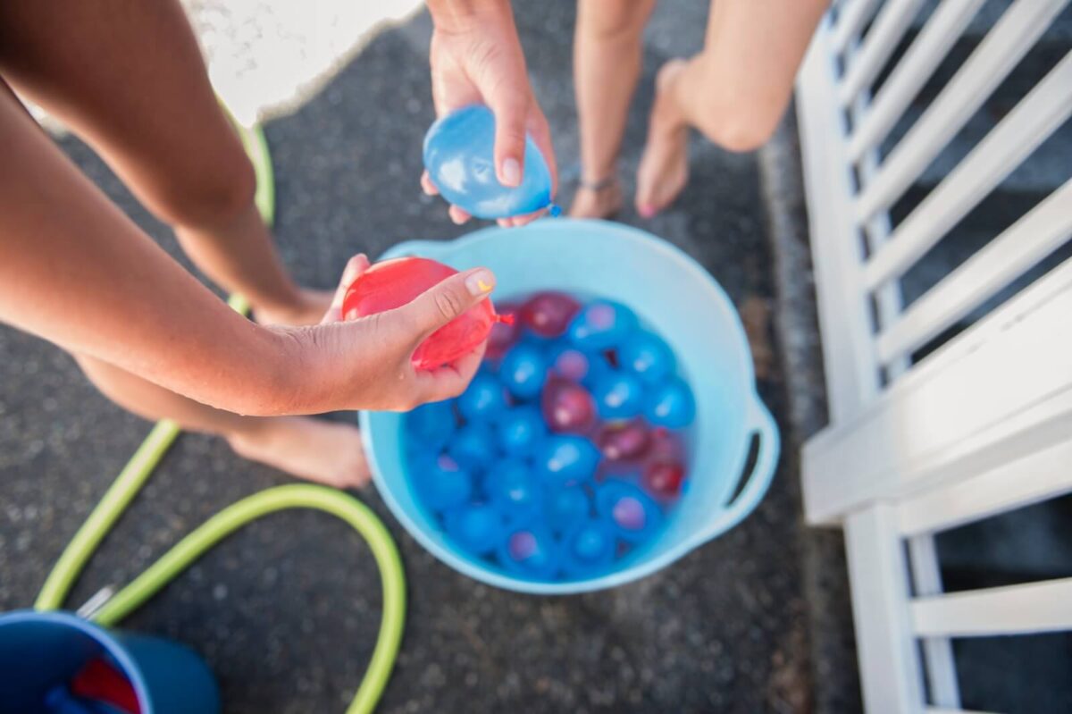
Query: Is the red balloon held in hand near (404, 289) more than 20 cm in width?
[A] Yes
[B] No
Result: [B] No
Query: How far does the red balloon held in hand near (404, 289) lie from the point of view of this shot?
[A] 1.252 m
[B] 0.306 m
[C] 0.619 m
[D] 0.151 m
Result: [C] 0.619 m
